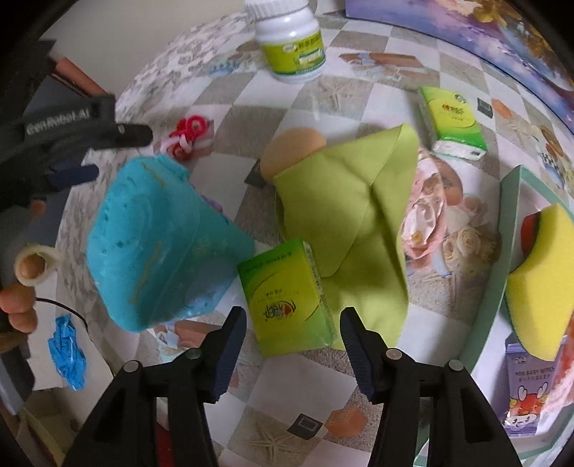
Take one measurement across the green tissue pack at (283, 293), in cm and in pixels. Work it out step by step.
Actual span ≈ 6.3 cm
Endpoints: (270, 250), (301, 351)
Span in pixels = √((301 - 270)² + (351 - 250)²) = 106 px
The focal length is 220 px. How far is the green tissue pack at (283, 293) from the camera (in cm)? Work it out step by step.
Distance from the camera = focal length × actual span / span in pixels = 220 × 6.3 / 106 = 13.1 cm
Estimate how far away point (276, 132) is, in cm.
17.1
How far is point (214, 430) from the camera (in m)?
0.147
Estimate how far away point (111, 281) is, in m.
0.082
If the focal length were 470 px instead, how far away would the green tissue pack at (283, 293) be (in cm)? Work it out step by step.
Distance from the camera = focal length × actual span / span in pixels = 470 × 6.3 / 106 = 27.9 cm
